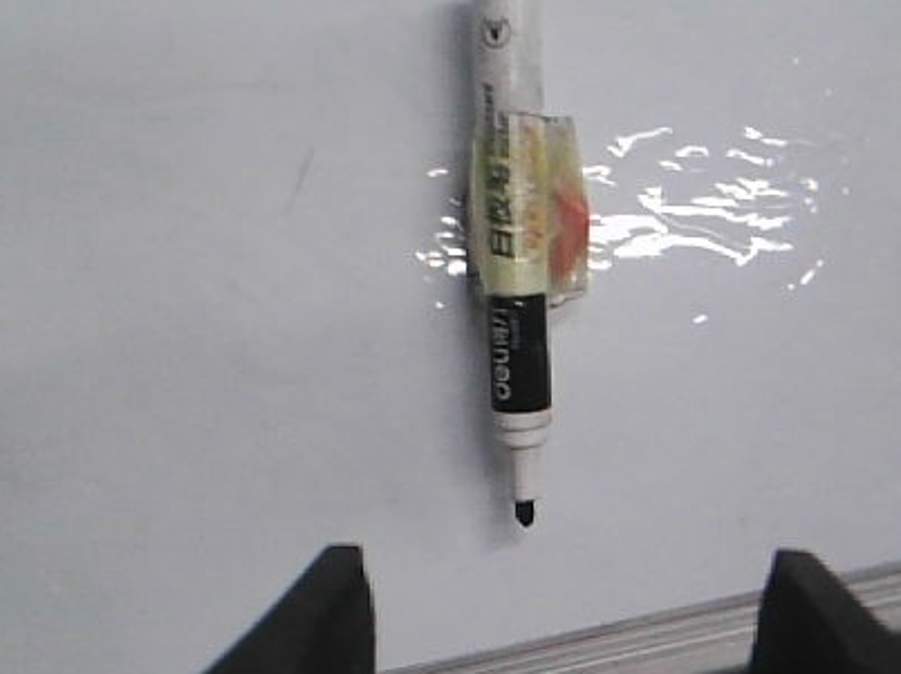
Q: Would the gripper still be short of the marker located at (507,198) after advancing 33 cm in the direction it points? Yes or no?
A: No.
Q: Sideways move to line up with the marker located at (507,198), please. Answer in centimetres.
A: left by 1.1
